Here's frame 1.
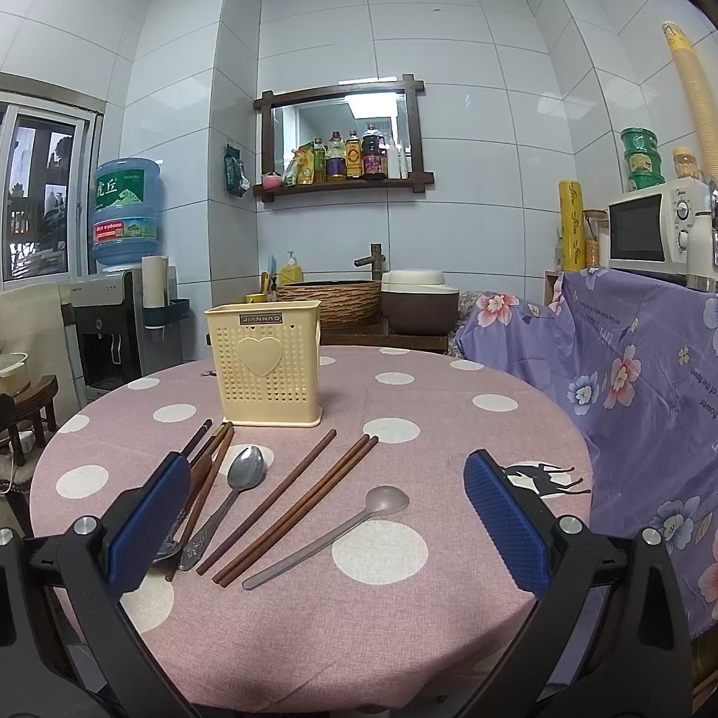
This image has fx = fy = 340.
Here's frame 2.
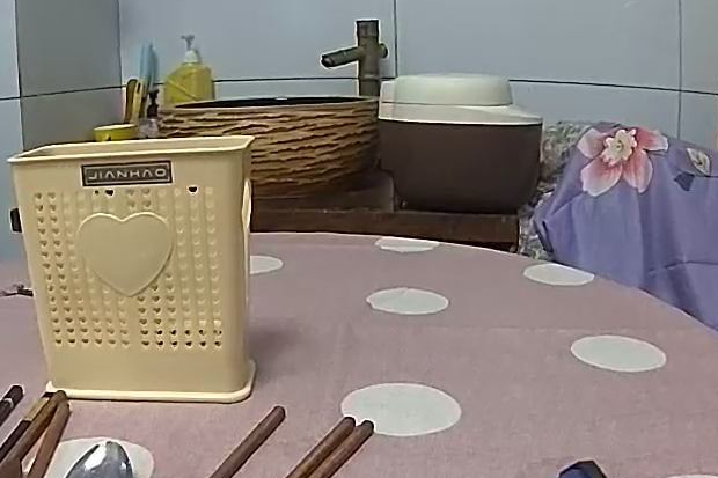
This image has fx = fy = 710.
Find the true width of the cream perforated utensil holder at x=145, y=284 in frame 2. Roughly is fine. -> I'd estimate 133 mm.
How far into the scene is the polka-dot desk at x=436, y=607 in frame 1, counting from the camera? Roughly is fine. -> Roughly 163 mm from the viewpoint.
